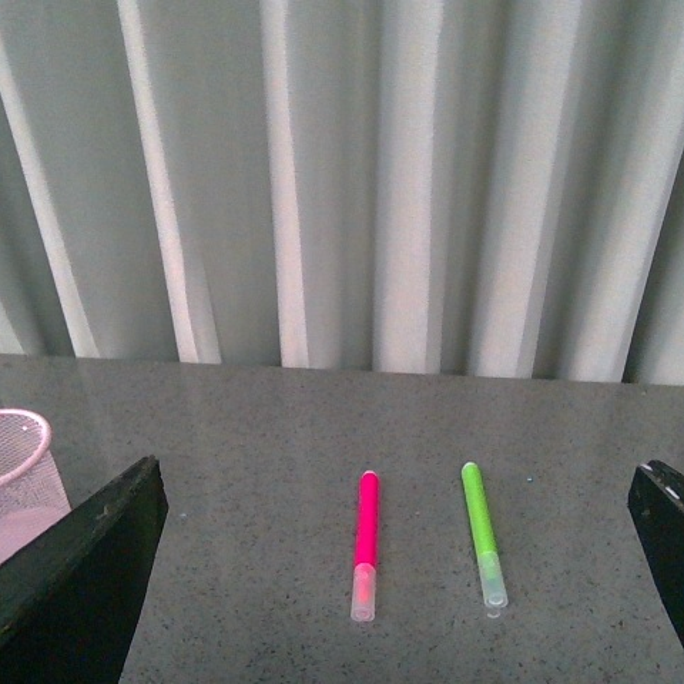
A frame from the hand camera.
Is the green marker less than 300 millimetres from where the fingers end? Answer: nope
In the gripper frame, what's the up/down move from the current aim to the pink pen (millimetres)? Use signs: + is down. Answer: +267
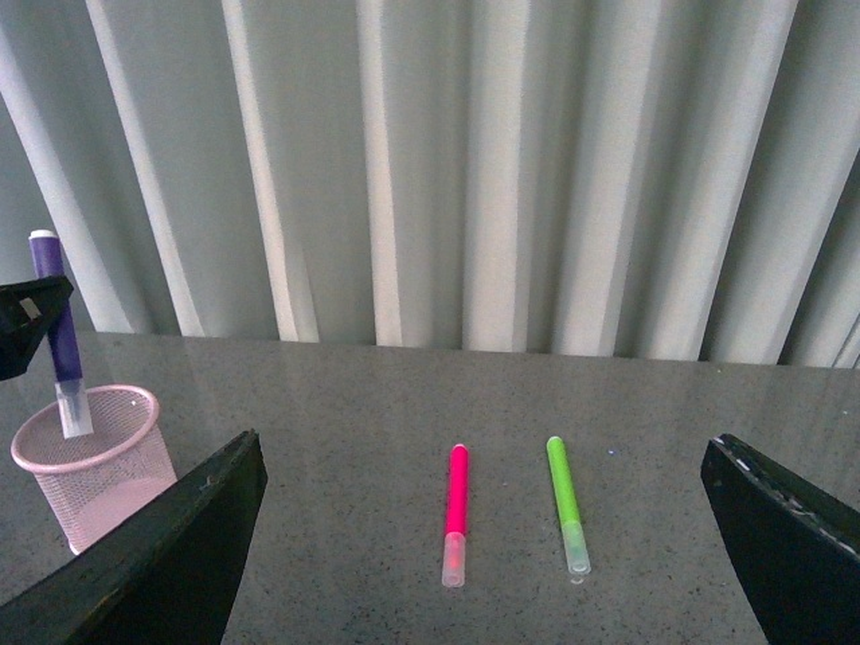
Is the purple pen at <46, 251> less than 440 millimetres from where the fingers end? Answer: yep
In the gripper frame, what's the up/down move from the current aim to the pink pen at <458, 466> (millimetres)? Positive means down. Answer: +265
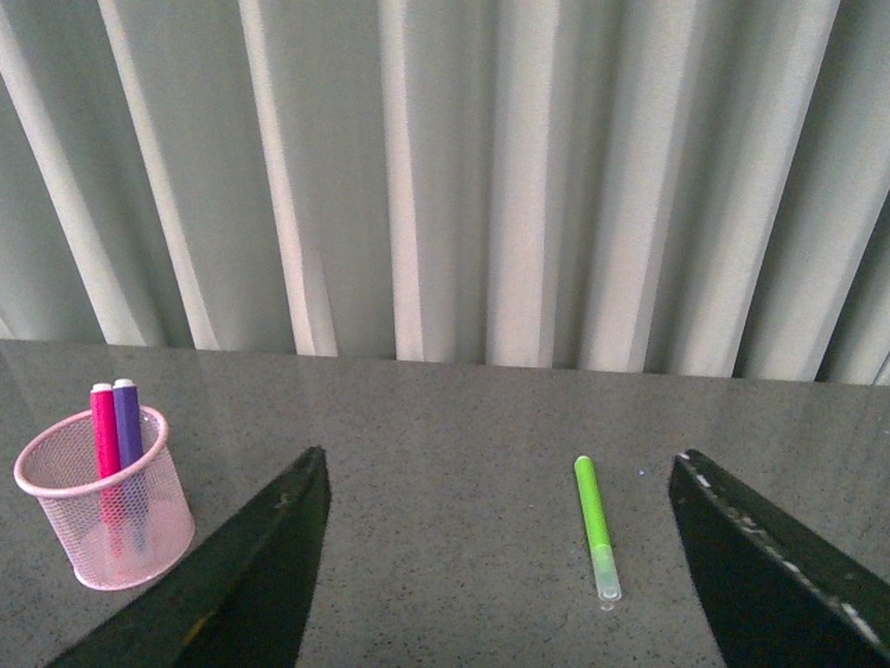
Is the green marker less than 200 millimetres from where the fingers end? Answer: nope
